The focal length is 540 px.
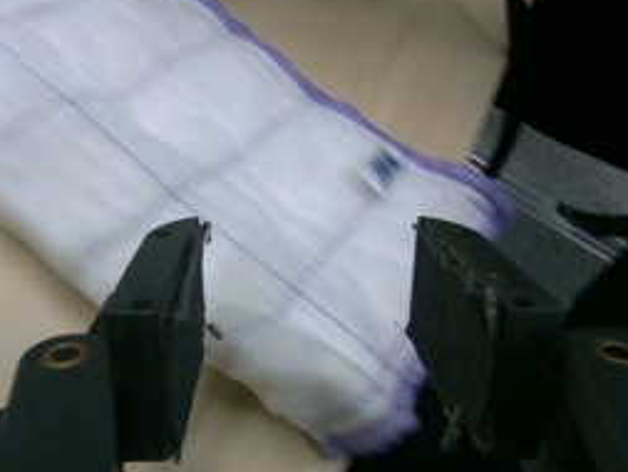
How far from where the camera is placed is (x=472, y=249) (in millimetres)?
89

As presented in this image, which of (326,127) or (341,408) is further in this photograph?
(326,127)

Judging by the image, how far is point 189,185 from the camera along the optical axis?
179 mm

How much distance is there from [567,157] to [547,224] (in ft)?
0.97

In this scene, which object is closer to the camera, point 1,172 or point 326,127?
point 1,172

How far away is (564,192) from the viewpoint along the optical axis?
1395 mm

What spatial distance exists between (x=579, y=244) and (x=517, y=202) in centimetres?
16.8

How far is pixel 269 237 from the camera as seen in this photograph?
18.0 centimetres

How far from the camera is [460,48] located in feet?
0.98

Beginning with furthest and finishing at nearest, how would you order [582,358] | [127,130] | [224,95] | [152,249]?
[224,95]
[127,130]
[152,249]
[582,358]

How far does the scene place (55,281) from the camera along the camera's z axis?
0.470 ft

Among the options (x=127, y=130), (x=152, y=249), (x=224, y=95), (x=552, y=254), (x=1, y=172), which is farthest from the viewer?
(x=552, y=254)

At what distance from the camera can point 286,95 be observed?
0.719 feet

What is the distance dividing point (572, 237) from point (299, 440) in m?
1.30

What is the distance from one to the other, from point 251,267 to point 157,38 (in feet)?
0.34

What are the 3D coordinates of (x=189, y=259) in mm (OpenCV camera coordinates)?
(-20, 4, 88)

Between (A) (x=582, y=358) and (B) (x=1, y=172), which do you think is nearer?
(A) (x=582, y=358)

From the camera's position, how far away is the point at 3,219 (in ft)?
0.48

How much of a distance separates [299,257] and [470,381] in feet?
0.35

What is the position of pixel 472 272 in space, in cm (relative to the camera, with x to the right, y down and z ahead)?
(2.3, 0.5, 8.1)

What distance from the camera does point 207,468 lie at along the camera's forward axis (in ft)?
0.44

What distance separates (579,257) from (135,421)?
1.35 meters

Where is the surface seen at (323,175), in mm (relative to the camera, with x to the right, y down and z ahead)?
(3, -23, 205)
